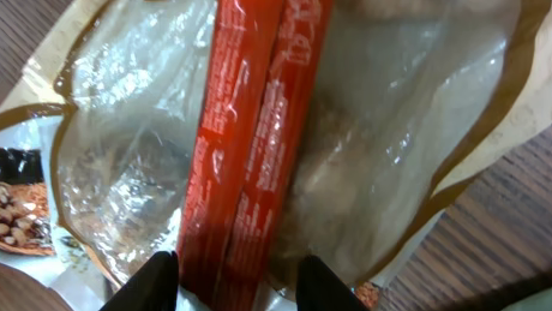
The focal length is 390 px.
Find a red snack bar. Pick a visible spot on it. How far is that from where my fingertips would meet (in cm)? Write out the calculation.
Where the fingertips would meet: pixel (239, 273), depth ~ 9.5 cm
Red snack bar: pixel (256, 96), depth ~ 8.1 cm
Forward = object depth - fingertip depth = 8.1 - 9.5 = -1.4 cm
Right of the fingertips ~ 0.4 cm
Down from the fingertips ~ -4.2 cm
Total distance = sqrt(forward**2 + right**2 + down**2) = sqrt((-1.4)**2 + 0.4**2 + (-4.2)**2) = 4.4 cm
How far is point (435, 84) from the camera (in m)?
0.097
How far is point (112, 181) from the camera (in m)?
0.120
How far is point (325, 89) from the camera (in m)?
0.106
